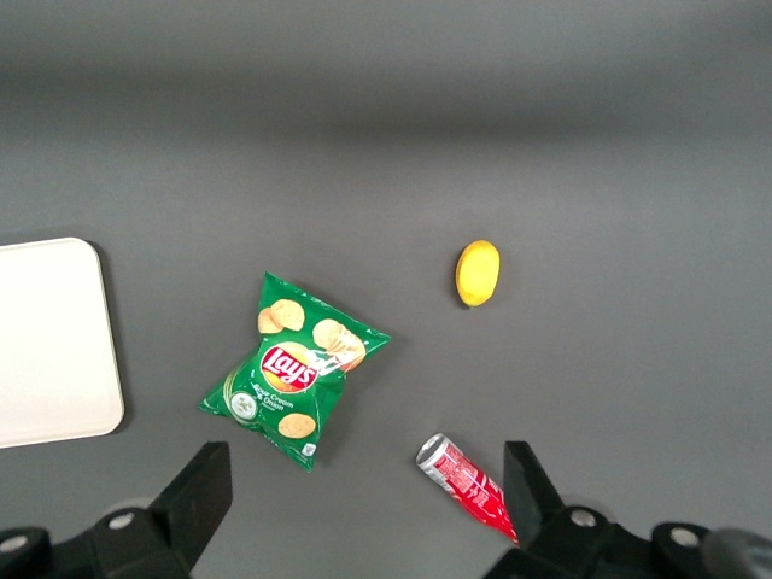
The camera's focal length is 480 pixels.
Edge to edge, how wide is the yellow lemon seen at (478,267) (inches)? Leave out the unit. 1.9
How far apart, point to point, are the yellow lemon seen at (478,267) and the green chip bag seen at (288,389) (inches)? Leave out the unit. 10.0
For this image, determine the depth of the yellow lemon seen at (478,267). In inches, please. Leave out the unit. 21.0
